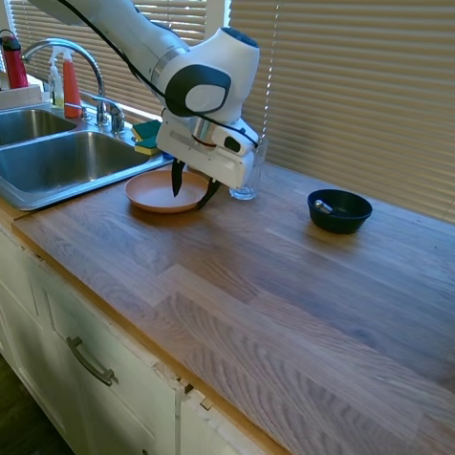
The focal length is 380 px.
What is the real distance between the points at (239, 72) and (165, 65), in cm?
11.6
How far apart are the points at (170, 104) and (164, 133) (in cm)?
17.2
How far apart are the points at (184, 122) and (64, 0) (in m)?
0.34
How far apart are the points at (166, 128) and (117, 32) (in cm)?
20.6
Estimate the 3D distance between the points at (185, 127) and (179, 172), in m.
0.10
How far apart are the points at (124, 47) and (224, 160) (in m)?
0.25
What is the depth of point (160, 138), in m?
0.75
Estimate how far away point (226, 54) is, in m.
0.56
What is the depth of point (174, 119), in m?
0.71
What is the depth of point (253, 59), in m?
0.58
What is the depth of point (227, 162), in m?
0.70
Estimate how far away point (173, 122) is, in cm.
71.2
